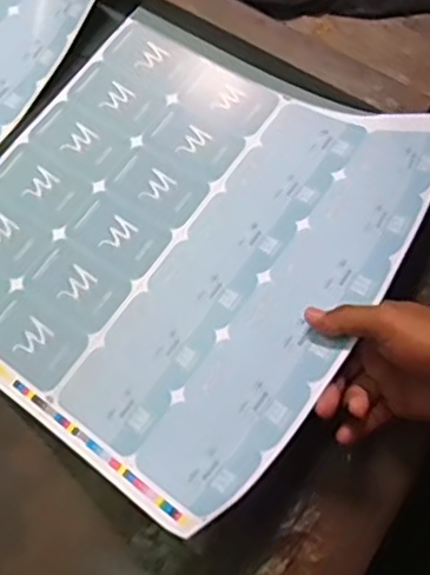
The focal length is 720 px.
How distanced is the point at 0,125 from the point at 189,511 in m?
0.418

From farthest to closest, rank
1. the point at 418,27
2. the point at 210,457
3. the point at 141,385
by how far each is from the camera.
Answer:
the point at 418,27 → the point at 141,385 → the point at 210,457

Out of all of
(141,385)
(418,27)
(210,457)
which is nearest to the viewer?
(210,457)

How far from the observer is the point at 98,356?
60.5 cm

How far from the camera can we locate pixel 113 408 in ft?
1.890

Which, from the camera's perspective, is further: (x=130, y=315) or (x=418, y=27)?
(x=418, y=27)

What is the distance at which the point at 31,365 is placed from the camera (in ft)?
2.038

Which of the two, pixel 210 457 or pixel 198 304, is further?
pixel 198 304

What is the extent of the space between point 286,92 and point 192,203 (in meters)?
0.140

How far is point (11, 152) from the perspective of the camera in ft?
2.276

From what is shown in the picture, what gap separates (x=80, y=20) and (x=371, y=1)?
294mm

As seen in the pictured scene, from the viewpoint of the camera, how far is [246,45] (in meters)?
0.658

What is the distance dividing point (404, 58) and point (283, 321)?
11.89 inches

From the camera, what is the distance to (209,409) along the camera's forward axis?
535mm

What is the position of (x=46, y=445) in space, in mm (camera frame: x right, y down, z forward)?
(-128, 120, 604)

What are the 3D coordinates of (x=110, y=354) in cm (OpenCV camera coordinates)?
(-8.2, 5.1, 60.2)

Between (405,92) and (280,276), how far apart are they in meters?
0.203

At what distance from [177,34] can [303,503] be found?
1.482 feet

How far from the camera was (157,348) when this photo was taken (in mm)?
587

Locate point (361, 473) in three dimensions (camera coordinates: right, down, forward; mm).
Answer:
(109, 135, 547)

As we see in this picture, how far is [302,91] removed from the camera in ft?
2.133

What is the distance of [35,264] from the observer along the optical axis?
65.6 centimetres

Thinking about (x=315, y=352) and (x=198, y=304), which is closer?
(x=315, y=352)
